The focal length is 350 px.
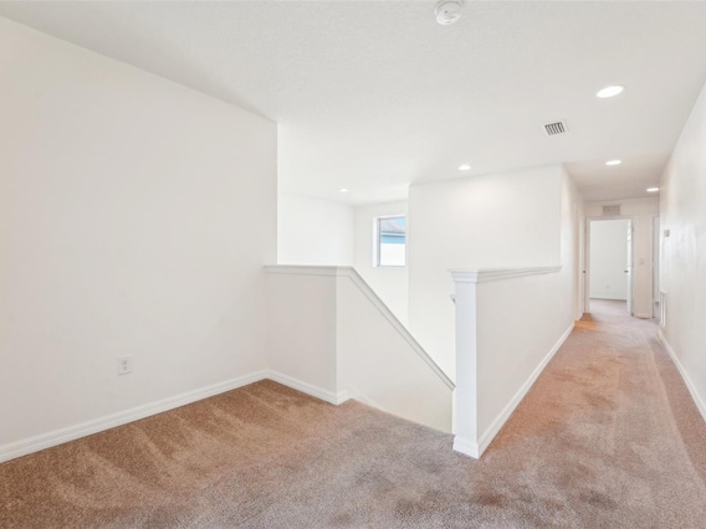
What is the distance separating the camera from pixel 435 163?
4.34m

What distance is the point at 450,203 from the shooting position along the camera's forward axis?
520 cm

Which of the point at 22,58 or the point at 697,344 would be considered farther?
the point at 697,344

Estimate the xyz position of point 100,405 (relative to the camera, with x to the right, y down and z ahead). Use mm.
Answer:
(-1536, 856, 2109)

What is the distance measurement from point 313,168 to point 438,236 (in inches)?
83.8

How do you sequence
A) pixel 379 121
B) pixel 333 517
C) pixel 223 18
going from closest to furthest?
1. pixel 333 517
2. pixel 223 18
3. pixel 379 121

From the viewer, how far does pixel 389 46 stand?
2004 millimetres

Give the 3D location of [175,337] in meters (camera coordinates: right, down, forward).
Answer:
(-1.25, 0.51, 2.44)

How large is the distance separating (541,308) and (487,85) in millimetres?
2093

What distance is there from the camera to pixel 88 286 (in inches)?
81.4

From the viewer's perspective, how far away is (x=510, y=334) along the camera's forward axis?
7.94ft

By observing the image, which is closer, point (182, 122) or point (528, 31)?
point (528, 31)

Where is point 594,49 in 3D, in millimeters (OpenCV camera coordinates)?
(1396, -1246, 2008)

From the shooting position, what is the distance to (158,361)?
2.36 m

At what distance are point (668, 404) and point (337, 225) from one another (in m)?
5.73

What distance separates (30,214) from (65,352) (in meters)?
0.79

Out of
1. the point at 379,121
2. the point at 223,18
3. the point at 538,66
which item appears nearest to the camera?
the point at 223,18

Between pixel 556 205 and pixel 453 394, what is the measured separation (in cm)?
261

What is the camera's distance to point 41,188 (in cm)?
191

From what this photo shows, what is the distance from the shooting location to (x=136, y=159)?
226 cm

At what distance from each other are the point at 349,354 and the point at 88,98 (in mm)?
2329

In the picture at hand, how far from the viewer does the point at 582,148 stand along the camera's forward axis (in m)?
3.69

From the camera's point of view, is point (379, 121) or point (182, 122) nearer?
point (182, 122)
